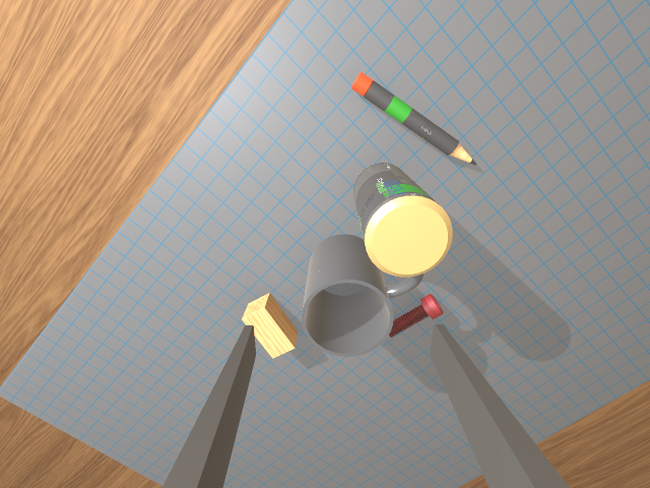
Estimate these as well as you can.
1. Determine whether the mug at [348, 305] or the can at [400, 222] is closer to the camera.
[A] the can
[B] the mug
[A] the can
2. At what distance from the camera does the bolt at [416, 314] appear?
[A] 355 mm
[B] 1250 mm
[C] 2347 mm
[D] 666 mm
[A] 355 mm
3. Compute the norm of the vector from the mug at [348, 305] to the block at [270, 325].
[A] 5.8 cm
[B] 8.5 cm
[B] 8.5 cm
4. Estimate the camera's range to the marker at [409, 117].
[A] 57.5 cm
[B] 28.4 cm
[B] 28.4 cm
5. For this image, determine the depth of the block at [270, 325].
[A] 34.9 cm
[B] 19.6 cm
[A] 34.9 cm
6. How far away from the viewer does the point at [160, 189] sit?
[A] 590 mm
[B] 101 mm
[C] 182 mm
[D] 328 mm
[D] 328 mm
